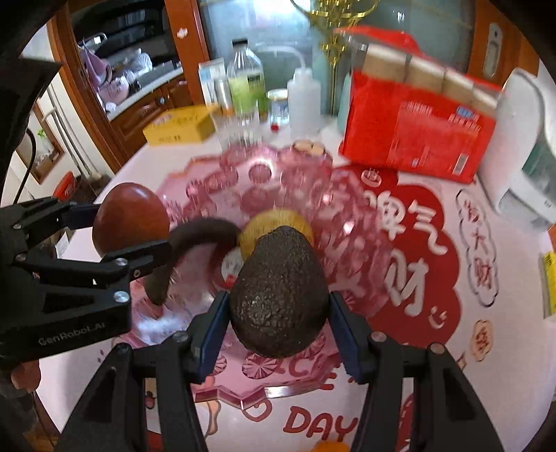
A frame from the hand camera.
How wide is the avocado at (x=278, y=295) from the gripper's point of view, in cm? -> About 5.6 centimetres.
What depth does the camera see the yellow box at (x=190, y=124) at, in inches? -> Close to 14.2 inches.
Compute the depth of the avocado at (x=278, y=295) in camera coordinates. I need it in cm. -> Around 10.2 centimetres.
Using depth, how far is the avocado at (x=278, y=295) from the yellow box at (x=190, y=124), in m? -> Just about 0.411 metres.
